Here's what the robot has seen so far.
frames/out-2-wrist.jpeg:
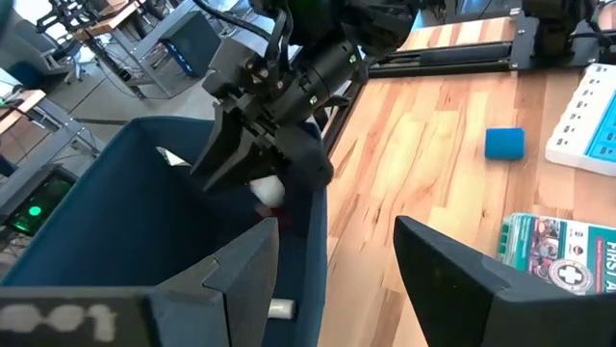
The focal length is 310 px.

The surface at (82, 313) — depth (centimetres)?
3.5 centimeters
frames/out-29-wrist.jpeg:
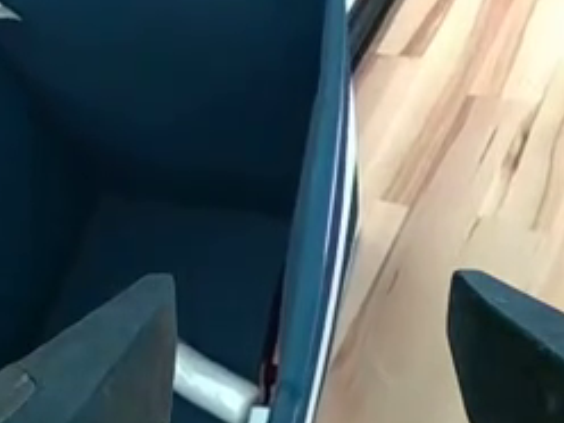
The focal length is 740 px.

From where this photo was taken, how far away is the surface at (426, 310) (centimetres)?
44.4 centimeters
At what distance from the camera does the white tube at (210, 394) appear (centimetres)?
43.4 centimeters
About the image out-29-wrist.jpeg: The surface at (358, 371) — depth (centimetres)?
44.4 centimeters
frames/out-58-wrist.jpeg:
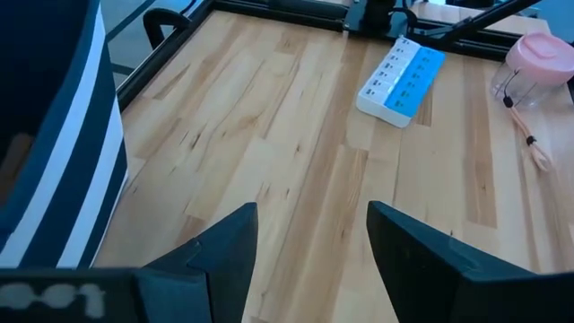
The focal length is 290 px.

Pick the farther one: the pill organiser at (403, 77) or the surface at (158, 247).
the pill organiser at (403, 77)
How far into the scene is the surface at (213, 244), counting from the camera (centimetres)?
7.1 centimeters
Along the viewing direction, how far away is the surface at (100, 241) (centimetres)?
33.5 centimeters
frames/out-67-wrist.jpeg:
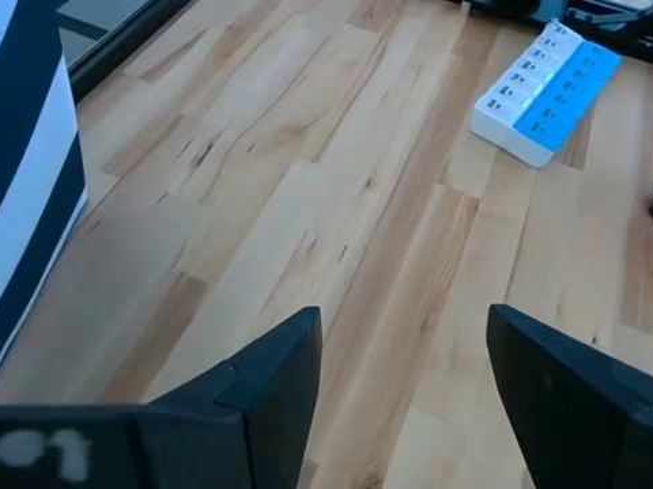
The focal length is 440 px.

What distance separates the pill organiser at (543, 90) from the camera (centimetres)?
43.8 centimeters
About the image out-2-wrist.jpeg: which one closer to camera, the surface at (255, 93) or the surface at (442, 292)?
the surface at (442, 292)
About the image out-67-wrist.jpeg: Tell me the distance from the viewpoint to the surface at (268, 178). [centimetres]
42.0 centimeters
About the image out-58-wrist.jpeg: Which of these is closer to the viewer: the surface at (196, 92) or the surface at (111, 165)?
the surface at (111, 165)
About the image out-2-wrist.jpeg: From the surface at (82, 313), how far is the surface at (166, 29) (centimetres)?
392.1 centimeters
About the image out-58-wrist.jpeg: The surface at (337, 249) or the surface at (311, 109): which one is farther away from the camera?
the surface at (311, 109)
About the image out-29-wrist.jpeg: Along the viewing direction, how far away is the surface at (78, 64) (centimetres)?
41.5 centimeters
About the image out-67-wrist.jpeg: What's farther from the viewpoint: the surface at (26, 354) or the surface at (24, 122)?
the surface at (26, 354)
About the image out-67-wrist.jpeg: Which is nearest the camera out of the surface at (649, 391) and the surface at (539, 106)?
the surface at (649, 391)
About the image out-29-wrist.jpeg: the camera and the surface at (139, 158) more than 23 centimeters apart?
yes
